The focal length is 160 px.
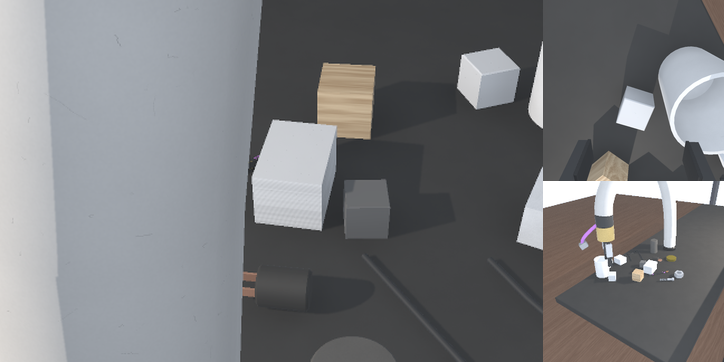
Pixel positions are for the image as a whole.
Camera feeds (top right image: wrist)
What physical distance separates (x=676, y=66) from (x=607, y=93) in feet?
0.332

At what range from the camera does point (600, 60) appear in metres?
0.193

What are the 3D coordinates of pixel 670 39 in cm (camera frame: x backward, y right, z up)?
(-17.9, 4.1, 5.6)

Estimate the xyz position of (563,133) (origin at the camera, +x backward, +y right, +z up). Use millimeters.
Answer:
(-242, -104, -64)

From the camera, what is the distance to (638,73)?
0.197 meters

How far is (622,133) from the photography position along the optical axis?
23.7cm

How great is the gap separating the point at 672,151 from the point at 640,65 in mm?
143

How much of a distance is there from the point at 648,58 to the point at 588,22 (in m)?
0.076

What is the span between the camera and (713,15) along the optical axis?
0.794 metres

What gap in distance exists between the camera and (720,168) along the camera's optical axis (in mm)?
258

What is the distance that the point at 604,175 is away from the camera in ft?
0.708

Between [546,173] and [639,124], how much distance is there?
20.9 centimetres

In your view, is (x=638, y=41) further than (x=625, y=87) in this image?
No

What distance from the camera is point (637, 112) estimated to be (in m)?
0.180

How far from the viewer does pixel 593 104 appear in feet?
0.717
